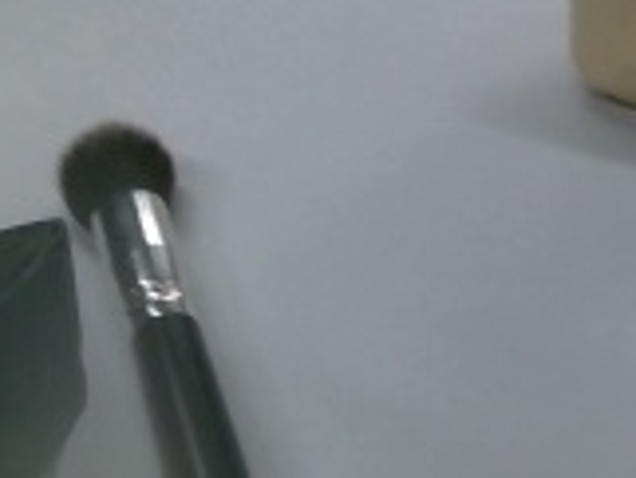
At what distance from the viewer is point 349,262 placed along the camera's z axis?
0.788 feet

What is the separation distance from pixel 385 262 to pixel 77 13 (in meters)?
0.229

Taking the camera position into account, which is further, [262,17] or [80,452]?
[262,17]

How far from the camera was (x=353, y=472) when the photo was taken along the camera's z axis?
7.46 inches

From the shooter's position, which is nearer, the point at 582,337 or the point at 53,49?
the point at 582,337

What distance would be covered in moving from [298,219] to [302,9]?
141mm

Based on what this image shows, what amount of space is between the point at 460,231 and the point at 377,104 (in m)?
0.075

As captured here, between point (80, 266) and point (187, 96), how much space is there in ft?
0.304

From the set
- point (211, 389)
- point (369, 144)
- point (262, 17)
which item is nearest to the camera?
point (211, 389)

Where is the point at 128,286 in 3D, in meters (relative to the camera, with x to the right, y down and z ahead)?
(-0.047, 0.012, 0.222)

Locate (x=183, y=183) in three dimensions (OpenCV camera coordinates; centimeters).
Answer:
(-4.2, -1.8, 28.1)

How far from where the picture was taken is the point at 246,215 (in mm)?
264

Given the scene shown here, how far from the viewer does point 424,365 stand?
0.208 m

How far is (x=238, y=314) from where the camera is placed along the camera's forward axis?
0.762 feet

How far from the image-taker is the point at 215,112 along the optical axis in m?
0.312

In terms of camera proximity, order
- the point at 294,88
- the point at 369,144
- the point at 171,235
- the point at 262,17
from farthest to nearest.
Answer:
the point at 262,17
the point at 294,88
the point at 369,144
the point at 171,235

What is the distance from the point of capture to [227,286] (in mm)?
241

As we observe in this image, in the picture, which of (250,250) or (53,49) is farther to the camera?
(53,49)

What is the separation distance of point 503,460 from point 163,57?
0.747 ft

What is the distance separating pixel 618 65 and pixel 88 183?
0.164 m

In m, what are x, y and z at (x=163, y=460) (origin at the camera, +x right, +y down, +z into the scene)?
(-0.031, 0.046, 0.186)

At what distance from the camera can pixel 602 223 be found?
23.5 cm

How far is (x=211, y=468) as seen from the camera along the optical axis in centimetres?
17.5
